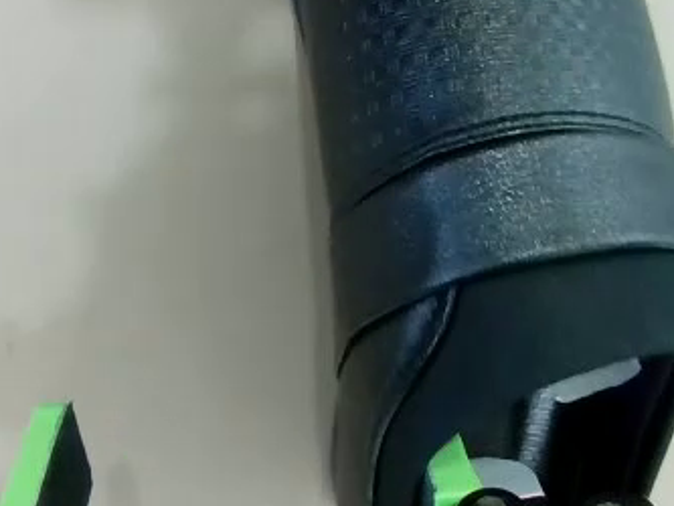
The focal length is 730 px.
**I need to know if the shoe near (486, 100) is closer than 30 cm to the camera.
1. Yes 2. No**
1

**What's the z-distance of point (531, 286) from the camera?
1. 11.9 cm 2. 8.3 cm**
1

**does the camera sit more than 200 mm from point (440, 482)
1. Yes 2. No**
2

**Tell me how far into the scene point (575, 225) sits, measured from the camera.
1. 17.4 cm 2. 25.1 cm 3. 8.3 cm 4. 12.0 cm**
4

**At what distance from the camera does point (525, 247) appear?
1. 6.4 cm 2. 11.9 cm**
2

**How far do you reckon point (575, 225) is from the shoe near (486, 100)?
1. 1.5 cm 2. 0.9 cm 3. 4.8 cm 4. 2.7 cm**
4

